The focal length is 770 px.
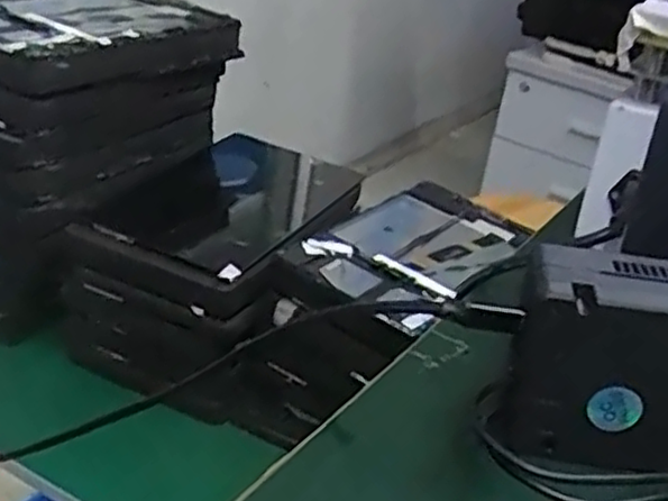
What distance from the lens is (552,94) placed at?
4.812ft

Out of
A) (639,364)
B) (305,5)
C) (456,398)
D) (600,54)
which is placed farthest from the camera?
(305,5)

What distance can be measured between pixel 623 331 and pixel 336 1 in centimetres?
180.3

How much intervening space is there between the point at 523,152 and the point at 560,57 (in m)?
0.20

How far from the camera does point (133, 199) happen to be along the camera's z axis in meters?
0.83

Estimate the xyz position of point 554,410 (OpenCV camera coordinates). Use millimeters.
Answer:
(85, 62, 290)

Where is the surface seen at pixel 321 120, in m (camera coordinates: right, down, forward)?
(-0.033, -0.357, 2.147)

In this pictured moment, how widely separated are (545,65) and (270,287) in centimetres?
107.4

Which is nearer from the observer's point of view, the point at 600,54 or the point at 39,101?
the point at 39,101

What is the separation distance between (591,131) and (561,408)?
3.781ft

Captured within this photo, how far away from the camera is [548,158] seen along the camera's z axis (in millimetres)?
1492

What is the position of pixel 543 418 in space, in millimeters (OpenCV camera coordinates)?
(82, 65, 291)

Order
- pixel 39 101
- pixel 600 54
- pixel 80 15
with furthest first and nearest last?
pixel 600 54
pixel 80 15
pixel 39 101

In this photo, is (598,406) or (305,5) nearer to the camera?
(598,406)

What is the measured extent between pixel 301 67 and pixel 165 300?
1513 millimetres

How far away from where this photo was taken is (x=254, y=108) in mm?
2017

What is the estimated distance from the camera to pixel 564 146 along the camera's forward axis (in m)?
1.44

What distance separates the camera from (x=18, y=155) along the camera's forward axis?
63.4cm

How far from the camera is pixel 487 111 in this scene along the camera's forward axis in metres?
2.20

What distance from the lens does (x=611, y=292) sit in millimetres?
273

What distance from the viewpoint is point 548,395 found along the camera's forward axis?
0.950ft

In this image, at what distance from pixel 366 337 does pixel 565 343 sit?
287mm

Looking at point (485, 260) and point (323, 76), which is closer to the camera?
point (485, 260)
